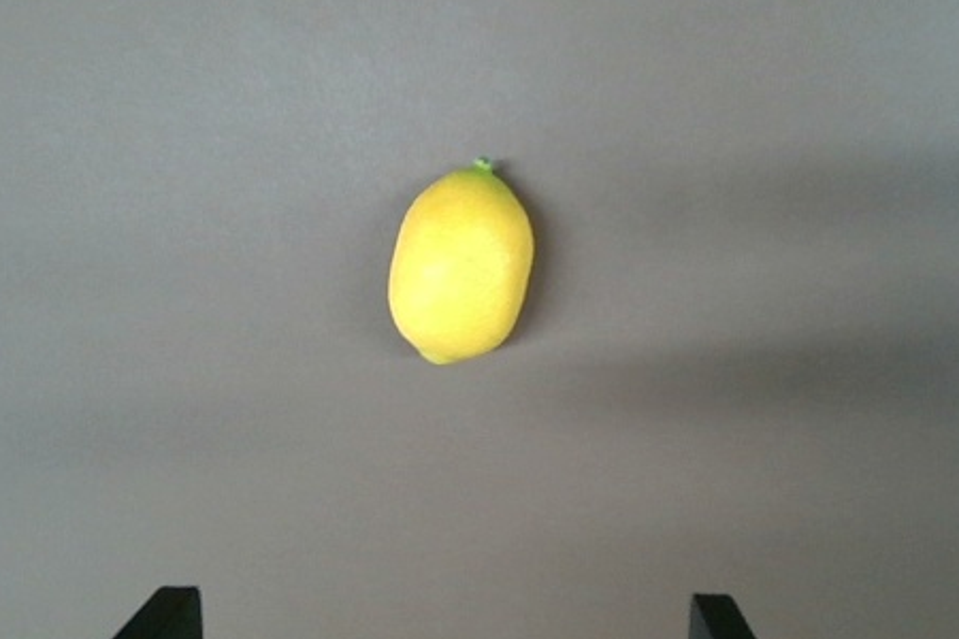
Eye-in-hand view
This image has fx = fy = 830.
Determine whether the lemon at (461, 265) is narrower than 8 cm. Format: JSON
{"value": true}
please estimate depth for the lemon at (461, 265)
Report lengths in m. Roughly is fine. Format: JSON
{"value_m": 0.35}
